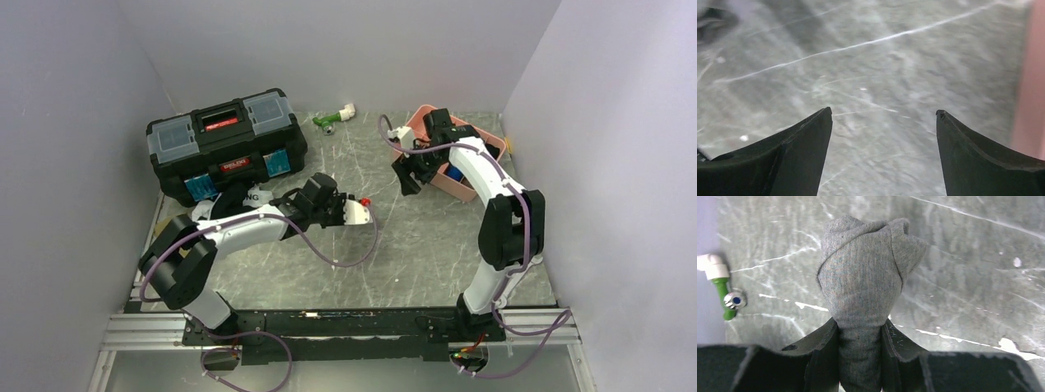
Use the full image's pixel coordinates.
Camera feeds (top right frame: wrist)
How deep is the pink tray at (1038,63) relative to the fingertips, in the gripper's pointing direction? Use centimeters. 6.3 centimeters
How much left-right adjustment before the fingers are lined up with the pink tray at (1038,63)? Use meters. Right: 0.132 meters
